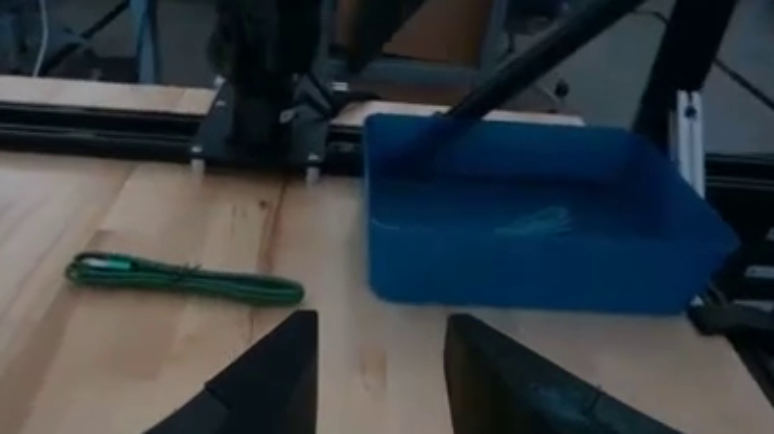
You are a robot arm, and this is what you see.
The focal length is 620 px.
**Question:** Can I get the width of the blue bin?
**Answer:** Roughly 26.9 centimetres

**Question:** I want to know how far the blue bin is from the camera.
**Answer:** Roughly 53.7 centimetres

